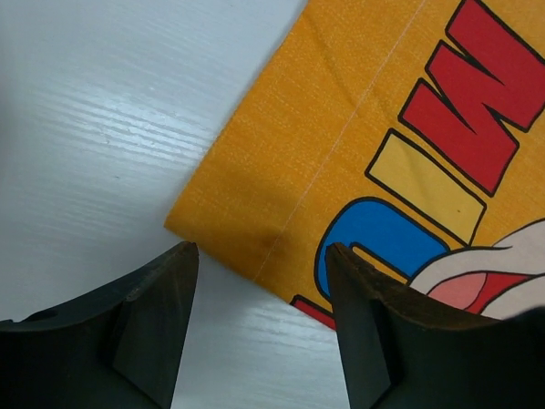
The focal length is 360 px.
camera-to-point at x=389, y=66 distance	7.0 inches
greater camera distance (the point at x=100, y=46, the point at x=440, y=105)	the point at x=440, y=105
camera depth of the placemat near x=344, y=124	6.9 inches
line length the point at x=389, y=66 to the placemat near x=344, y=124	1.5 inches
